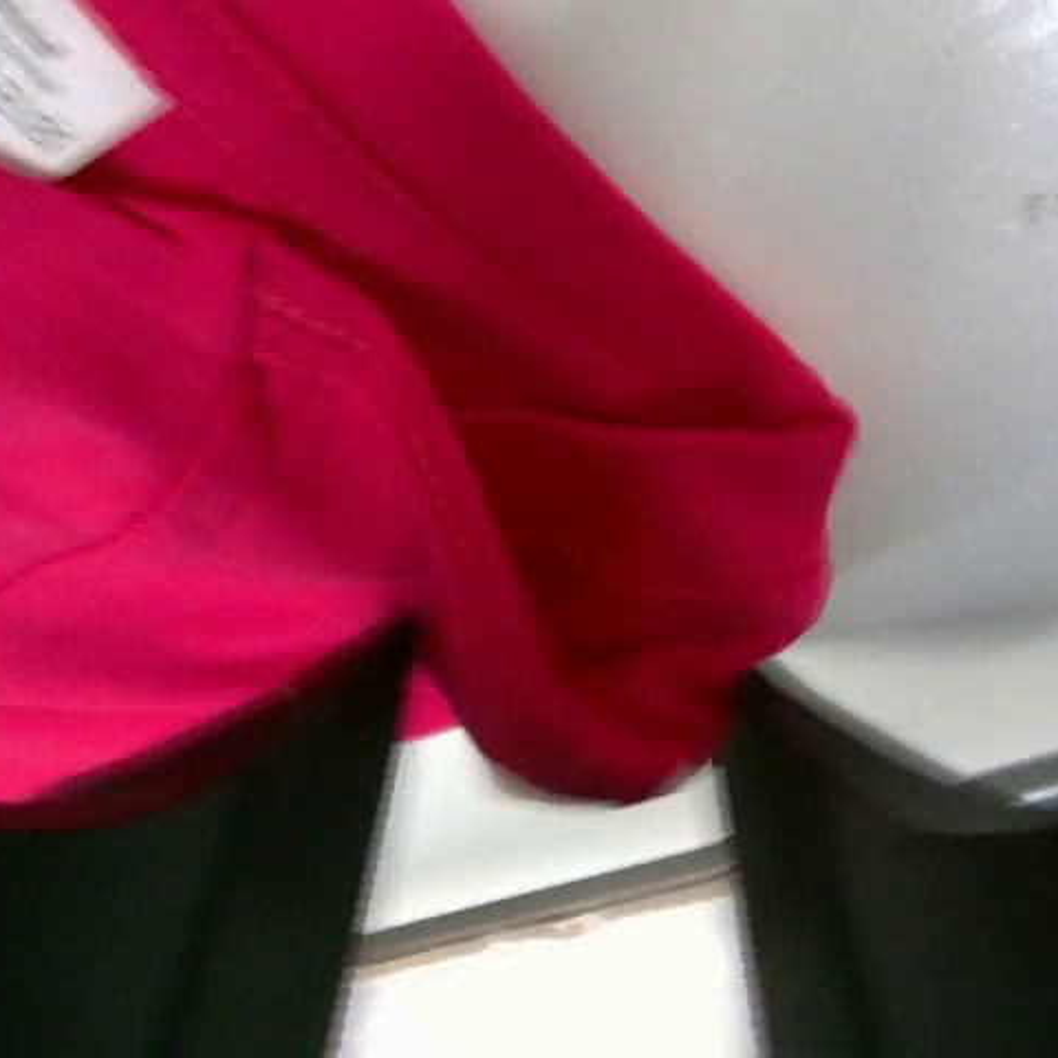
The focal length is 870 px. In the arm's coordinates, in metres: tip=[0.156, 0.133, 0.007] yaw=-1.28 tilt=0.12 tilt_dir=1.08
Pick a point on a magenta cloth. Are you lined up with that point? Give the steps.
Magenta cloth: pixel (338, 362)
Going straight down, the gripper lands at: (556, 633)
Gap right in the image ≈ -0.024 m
Gap up in the image ≈ 0.059 m
Image right, in the arm's axes = (cos(yaw), sin(yaw)) = (cos(-1.28), sin(-1.28)) = (0.287, -0.958)
Image up, in the arm's axes = (-sin(yaw), cos(yaw)) = (0.958, 0.287)
Move = gap right * image right + gap up * image up = -0.024 * (0.287, -0.958) + 0.059 * (0.958, 0.287) = (0.050, 0.040) m
Goal = tip + move = (0.156, 0.133) + (0.050, 0.040) = (0.206, 0.173) m
Length of the move = sqrt(0.050^2 + 0.040^2) = 0.064 m
Lined up (within 0.02 m)? 0.064 >= 0.02, so no
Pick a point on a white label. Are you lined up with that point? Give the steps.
White label: pixel (20, 82)
Going straight down, the gripper lands at: (556, 633)
Gap right in the image ≈ -0.050 m
Gap up in the image ≈ 0.090 m
Image right, in the arm's axes = (cos(yaw), sin(yaw)) = (cos(-1.28), sin(-1.28)) = (0.287, -0.958)
Image up, in the arm's axes = (-sin(yaw), cos(yaw)) = (0.958, 0.287)
Move = gap right * image right + gap up * image up = -0.050 * (0.287, -0.958) + 0.090 * (0.958, 0.287) = (0.072, 0.074) m
Goal = tip + move = (0.156, 0.133) + (0.072, 0.074) = (0.228, 0.207) m
Length of the move = sqrt(0.072^2 + 0.074^2) = 0.103 m
Lined up (within 0.02 m)? 0.103 >= 0.02, so no
